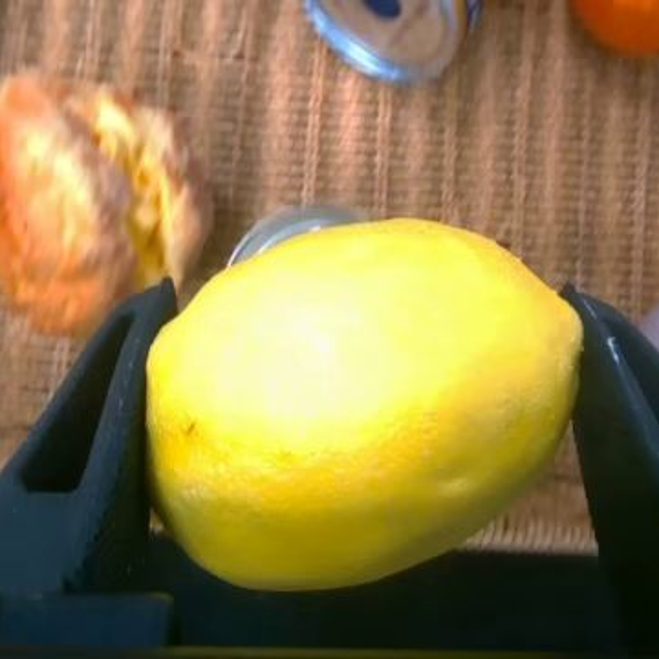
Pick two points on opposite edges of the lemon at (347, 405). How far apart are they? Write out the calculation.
Actual size ≈ 7.2 cm
Edge pixels: (148, 433), (576, 374)
Size in pixels = √((576 − 148)² + (433 − 374)²) = 432 px
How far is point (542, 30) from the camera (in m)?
0.25
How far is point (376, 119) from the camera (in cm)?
24.3
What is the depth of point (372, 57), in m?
0.23
